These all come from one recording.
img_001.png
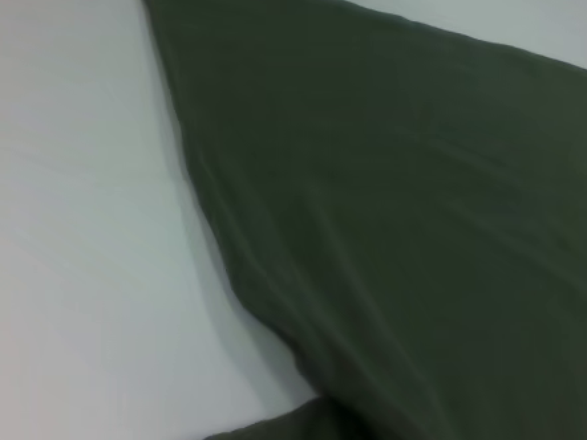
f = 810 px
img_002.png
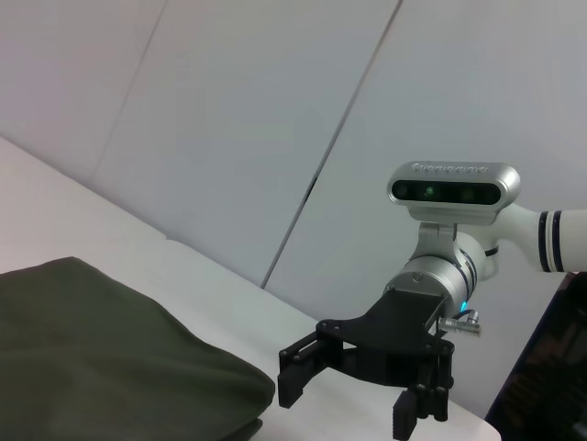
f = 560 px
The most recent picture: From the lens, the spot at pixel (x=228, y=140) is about 97 cm away.
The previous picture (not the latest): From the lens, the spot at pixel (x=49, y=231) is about 30 cm away.
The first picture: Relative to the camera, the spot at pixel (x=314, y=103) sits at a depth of 48 cm.
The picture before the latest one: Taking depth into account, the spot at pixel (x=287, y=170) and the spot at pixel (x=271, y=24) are 19 cm apart.
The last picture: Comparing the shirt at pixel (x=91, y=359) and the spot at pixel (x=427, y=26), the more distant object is the spot at pixel (x=427, y=26).
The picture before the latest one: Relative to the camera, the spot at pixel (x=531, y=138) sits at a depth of 57 cm.
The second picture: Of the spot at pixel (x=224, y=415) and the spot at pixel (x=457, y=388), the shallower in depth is the spot at pixel (x=224, y=415).
